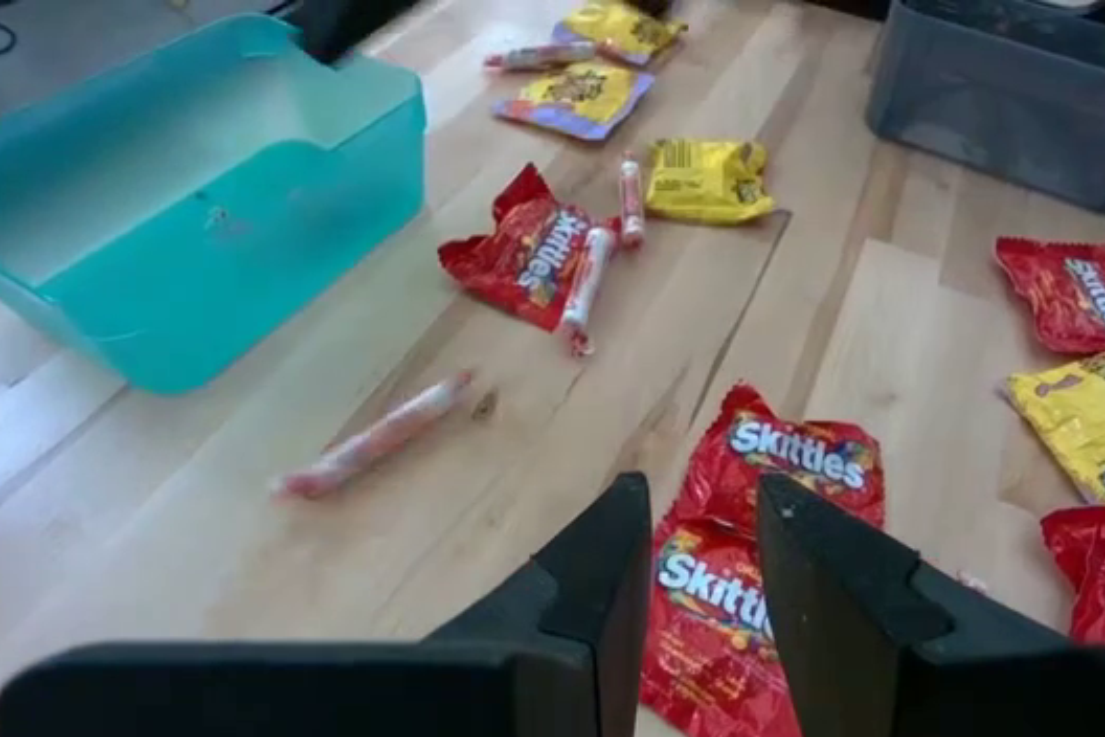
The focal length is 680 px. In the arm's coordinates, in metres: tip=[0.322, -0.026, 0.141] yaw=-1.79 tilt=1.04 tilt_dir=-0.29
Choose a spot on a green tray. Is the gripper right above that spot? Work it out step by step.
Green tray: pixel (201, 191)
Going straight down, the gripper lands at: (622, 724)
Error right in the image ≈ -0.234 m
Error up in the image ≈ 0.255 m
Image right, in the arm's axes = (cos(yaw), sin(yaw)) = (cos(-1.79), sin(-1.79)) = (-0.217, -0.976)
Image up, in the arm's axes = (-sin(yaw), cos(yaw)) = (0.976, -0.217)
Move = error right · image right + error up · image up = -0.234 · (-0.217, -0.976) + 0.255 · (0.976, -0.217) = (0.300, 0.173) m
New position = tip + move = (0.322, -0.026) + (0.300, 0.173) = (0.622, 0.147) m
Distance to move = √(0.300² + 0.173²) = 0.346 m
Lined up (within 0.02 m)? 0.346 ≥ 0.02, so no
